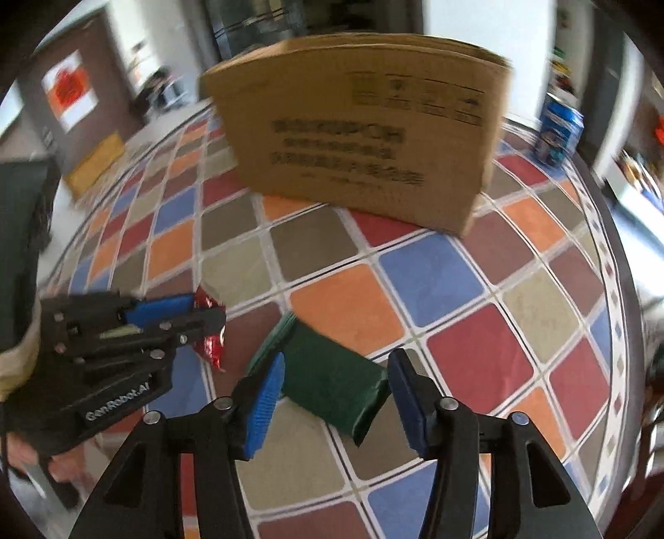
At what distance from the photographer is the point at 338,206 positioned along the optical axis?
9.19 inches

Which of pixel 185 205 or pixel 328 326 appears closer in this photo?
pixel 328 326

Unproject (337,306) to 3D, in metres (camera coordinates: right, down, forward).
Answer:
(0.001, 0.015, 0.183)

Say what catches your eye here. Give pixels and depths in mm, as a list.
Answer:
- green packet (332, 386): 144 mm

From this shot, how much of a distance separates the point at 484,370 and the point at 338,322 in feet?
0.35

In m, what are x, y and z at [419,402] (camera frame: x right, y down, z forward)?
(0.026, 0.037, 0.071)

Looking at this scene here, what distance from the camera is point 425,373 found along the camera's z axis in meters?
0.15

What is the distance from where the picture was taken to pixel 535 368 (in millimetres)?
136

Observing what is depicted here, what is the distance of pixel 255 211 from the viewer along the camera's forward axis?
0.25 metres

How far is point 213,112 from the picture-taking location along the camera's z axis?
50.9 cm

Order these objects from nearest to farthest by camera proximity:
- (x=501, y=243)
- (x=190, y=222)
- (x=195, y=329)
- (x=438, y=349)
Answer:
(x=195, y=329) < (x=438, y=349) < (x=501, y=243) < (x=190, y=222)

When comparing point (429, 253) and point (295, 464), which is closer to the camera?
point (295, 464)

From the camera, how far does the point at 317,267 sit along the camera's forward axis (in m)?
0.20

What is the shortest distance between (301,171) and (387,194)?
77 mm

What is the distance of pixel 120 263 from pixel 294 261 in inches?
9.99

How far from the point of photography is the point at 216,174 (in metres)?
0.31

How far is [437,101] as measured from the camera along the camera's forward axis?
10.8 centimetres

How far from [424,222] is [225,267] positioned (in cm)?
17.8
